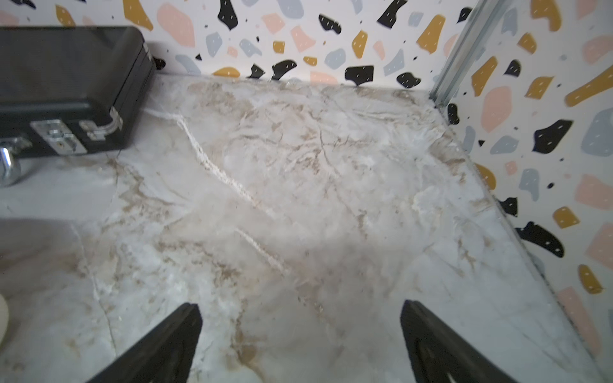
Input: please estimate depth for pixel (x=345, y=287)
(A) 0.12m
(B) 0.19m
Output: (B)
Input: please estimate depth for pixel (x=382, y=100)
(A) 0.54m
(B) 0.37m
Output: (B)
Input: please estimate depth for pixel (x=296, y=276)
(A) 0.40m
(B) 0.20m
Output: (B)
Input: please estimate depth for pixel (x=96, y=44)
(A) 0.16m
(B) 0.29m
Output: (B)
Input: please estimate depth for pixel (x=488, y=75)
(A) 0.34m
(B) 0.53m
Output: (A)
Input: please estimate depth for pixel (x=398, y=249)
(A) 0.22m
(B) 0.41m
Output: (A)
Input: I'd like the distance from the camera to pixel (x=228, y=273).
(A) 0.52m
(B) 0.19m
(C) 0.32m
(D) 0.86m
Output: (B)
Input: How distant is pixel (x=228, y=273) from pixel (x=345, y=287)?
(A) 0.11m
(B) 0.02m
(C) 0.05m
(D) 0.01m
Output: (A)
